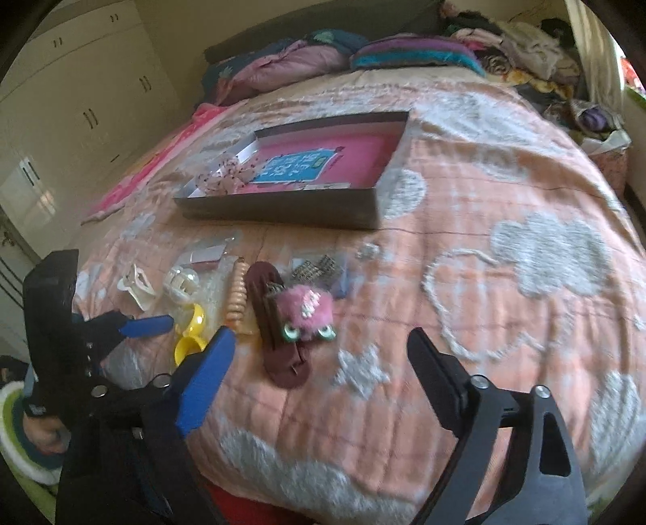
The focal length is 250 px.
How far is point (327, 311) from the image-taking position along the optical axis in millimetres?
163

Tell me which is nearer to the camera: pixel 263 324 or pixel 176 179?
pixel 263 324

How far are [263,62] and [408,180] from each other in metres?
1.337

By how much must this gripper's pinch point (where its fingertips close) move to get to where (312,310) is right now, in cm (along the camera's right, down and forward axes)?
(-0.7, -0.7, 2.7)

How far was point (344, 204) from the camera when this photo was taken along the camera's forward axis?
19.8 cm

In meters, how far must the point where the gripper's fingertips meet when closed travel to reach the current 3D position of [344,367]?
0.037

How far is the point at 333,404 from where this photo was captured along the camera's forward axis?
137 mm

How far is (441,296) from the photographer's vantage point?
0.513 ft

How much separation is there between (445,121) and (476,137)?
0.087 m

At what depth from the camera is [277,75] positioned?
1047mm

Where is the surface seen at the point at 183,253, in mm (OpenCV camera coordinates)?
(-171, -15, 274)

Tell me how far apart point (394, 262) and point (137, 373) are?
291 millimetres

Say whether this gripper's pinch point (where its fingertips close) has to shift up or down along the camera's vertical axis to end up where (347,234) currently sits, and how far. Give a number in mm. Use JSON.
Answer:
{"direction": "up", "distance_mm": 64}

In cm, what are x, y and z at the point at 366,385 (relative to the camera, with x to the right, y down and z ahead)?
(2.8, 7.4, 13.7)

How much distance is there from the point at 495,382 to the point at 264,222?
25.4 cm

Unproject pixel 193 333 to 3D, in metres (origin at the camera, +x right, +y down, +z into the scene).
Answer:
(-0.110, 0.059, 0.189)

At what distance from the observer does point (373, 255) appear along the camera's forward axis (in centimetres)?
19.6

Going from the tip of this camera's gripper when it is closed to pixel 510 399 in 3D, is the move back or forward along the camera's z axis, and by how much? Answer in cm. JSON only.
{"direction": "back", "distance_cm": 7.2}

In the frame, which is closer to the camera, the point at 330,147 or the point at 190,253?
the point at 190,253

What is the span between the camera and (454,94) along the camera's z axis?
1.430ft

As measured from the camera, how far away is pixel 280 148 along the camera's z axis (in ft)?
1.324

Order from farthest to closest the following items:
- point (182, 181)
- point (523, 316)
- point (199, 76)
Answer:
point (199, 76) → point (182, 181) → point (523, 316)

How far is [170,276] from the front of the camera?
226 millimetres

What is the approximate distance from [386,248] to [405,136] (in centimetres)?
14.8

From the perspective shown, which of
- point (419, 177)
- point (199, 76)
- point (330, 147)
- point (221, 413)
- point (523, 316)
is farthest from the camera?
point (199, 76)

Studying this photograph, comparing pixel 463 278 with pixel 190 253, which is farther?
pixel 190 253

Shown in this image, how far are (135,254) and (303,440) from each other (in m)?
0.376
